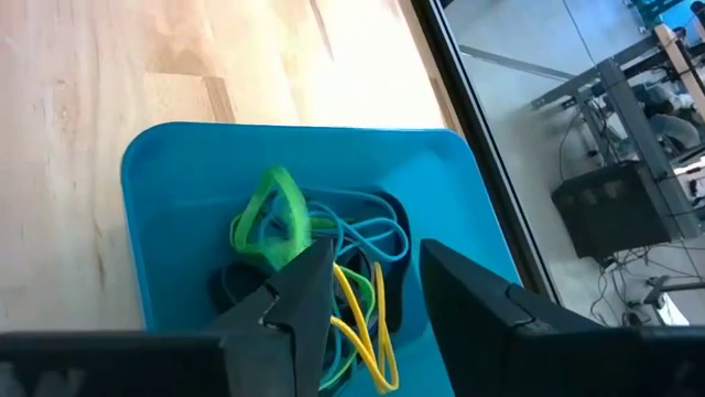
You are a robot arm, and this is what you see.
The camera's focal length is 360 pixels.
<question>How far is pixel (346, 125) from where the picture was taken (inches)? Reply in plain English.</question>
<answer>Its depth is about 10.3 in.</answer>
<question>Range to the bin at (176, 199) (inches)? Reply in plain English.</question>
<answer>6.6 in, roughly.</answer>
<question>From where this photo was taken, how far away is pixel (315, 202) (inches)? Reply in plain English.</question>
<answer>Close to 7.5 in.</answer>
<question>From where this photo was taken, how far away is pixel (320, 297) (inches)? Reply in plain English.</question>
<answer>I'd say 3.1 in.</answer>
